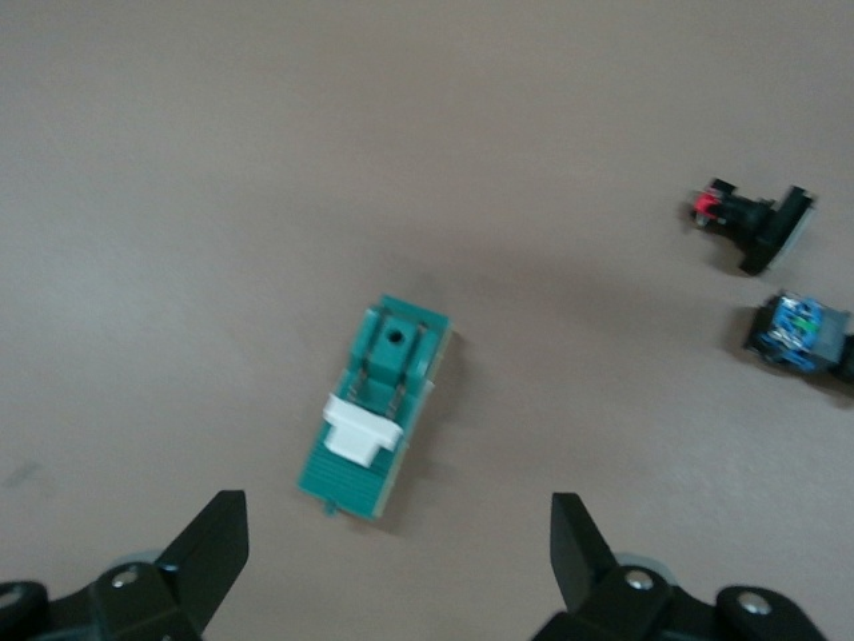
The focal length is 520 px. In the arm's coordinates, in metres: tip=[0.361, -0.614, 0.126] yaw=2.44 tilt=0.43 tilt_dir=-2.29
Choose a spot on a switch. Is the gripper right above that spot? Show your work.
Switch: pixel (380, 407)
Going straight down, the gripper lands at: (413, 515)
Error right in the image: about -0.016 m
Error up in the image: about 0.055 m
Image right, in the arm's axes = (cos(yaw), sin(yaw)) = (cos(2.44), sin(2.44)) = (-0.764, 0.645)
Image up, in the arm's axes = (-sin(yaw), cos(yaw)) = (-0.645, -0.764)
Move = error right * image right + error up * image up = -0.016 * (-0.764, 0.645) + 0.055 * (-0.645, -0.764) = (-0.023, -0.052) m
Target = tip + move = (0.361, -0.614) + (-0.023, -0.052) = (0.338, -0.666) m
Length of the move = sqrt((-0.023)^2 + (-0.052)^2) = 0.057 m
Lined up (within 0.02 m)? 0.057 >= 0.02, so no
